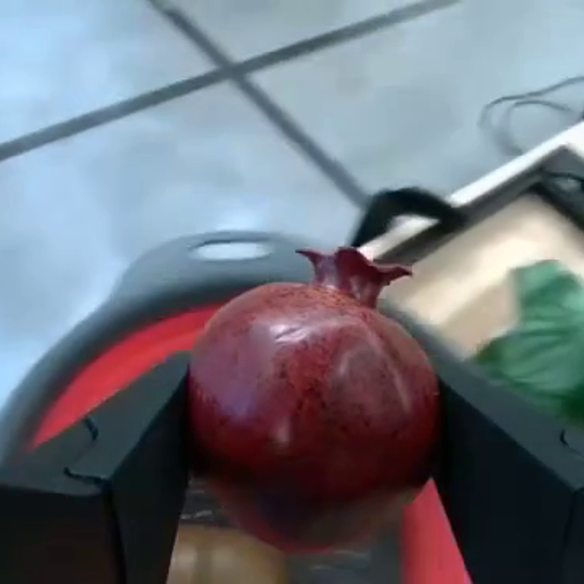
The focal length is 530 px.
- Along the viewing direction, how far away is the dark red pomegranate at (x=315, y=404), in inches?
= 3.3
